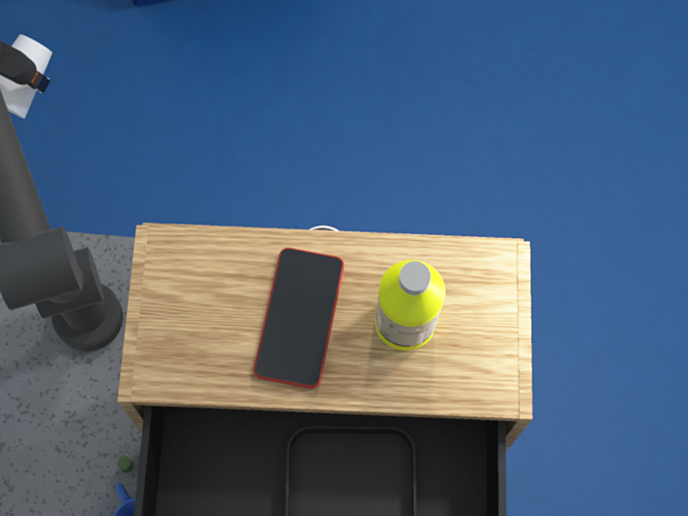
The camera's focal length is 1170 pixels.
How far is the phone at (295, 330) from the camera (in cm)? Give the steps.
True size ~ 14.8 cm
Opposite edges: (285, 383), (312, 251)
Size in pixels = sqrt((312 - 285)**2 + (383 - 251)**2) = 135 px
Depth = focal length * true size / size in pixels = 1170 * 14.8 / 135 = 128.3 cm
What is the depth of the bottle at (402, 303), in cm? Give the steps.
True size ~ 6.2 cm
Opposite edges: (377, 299), (439, 311)
Size in pixels = sqrt((439 - 377)**2 + (311 - 299)**2) = 63 px
Depth = focal length * true size / size in pixels = 1170 * 6.2 / 63 = 115.1 cm
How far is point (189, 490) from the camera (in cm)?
132.2
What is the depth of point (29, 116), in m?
2.96
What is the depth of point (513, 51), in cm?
304.4
